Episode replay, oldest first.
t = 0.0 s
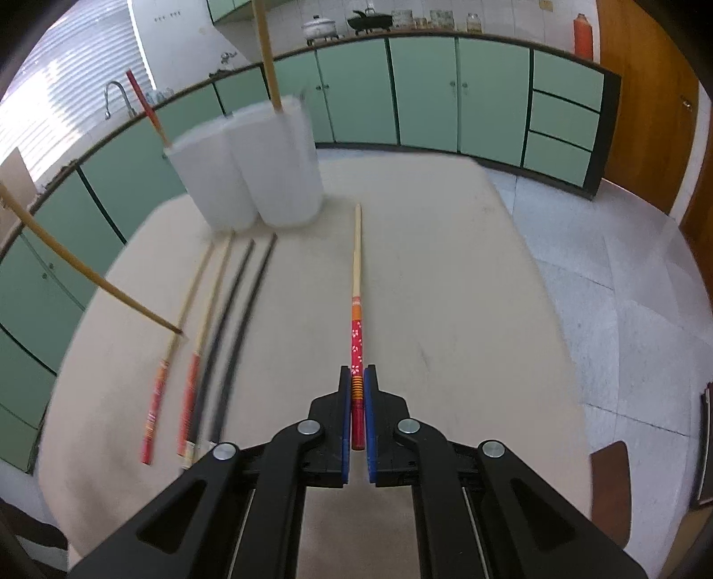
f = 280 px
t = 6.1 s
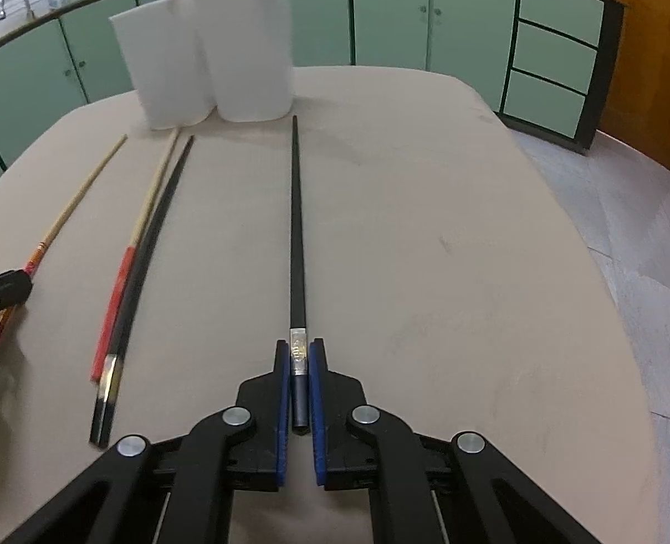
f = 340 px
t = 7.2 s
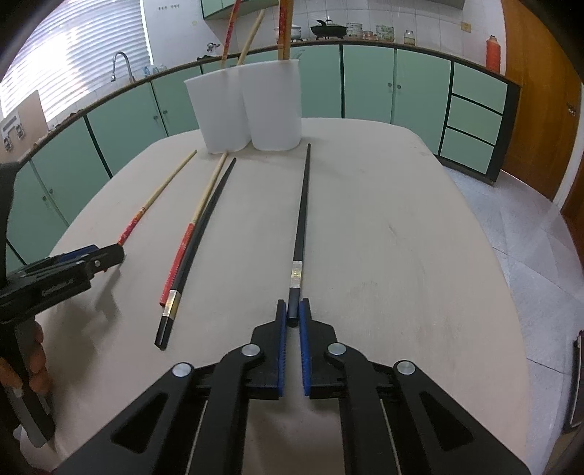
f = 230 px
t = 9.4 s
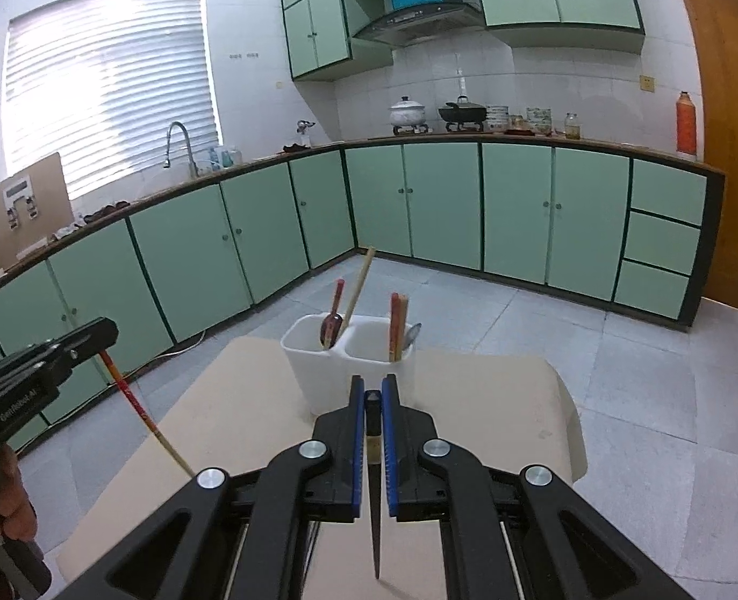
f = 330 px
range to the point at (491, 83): 164.7 cm
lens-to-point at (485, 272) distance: 173.9 cm
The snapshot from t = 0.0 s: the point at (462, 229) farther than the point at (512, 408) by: 9.6 cm
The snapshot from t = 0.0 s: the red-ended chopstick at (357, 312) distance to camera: 16.6 cm
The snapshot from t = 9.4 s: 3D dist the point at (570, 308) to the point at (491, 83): 144.3 cm
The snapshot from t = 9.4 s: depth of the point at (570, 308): 140.1 cm
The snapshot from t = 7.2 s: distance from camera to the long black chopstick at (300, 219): 17.6 cm
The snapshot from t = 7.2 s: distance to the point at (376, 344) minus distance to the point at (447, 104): -80.9 cm
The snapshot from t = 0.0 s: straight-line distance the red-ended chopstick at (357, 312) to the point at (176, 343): 16.2 cm
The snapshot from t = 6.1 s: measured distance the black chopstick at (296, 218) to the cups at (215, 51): 16.3 cm
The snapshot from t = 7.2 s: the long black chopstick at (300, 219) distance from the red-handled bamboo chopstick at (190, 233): 9.4 cm
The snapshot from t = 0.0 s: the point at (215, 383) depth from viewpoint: 17.0 cm
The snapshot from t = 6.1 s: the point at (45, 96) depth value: 88.0 cm
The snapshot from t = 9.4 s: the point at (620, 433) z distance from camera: 76.9 cm
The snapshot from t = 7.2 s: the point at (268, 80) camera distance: 20.3 cm
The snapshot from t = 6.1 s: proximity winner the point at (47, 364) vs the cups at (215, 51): The point at (47, 364)
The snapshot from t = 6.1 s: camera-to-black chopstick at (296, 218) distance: 17.8 cm
